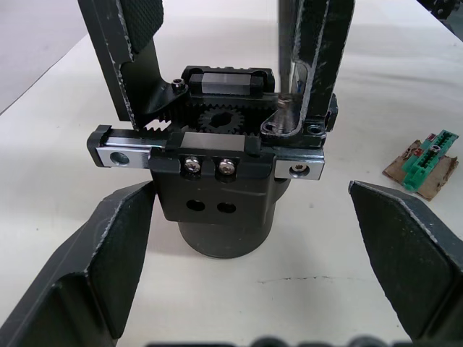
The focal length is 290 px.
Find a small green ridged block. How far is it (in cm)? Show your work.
Pixel: (420, 164)
Edge pixels: (416, 149), (436, 165)
Span in pixels = √((436 − 416)² + (165 − 149)²) = 26 px
Actual span ≈ 1.4 cm
Distance from the camera = focal length × actual span / span in pixels = 290 × 1.4 / 26 = 15.6 cm
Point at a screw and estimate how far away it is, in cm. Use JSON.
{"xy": [192, 165], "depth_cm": 8.1}
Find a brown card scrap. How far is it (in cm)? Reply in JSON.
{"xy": [447, 164], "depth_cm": 15.9}
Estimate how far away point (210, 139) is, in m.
0.082
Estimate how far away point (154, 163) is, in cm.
8.0
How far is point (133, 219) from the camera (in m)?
0.081
